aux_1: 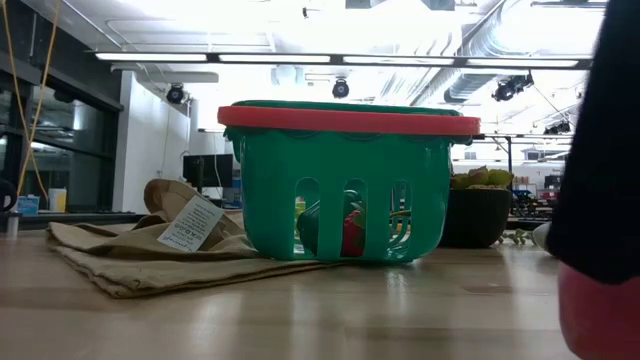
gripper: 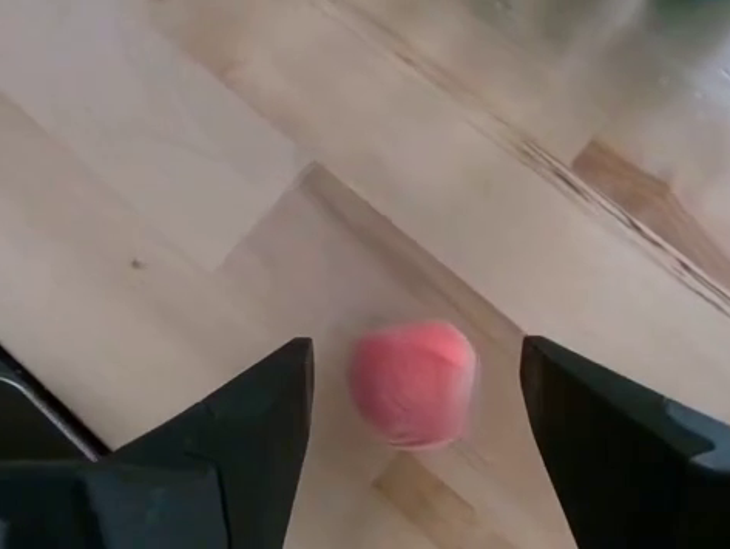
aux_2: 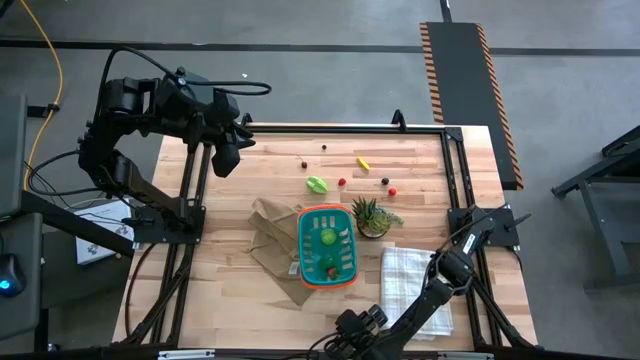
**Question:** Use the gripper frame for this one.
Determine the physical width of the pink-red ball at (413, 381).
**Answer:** Roughly 0.028 m.

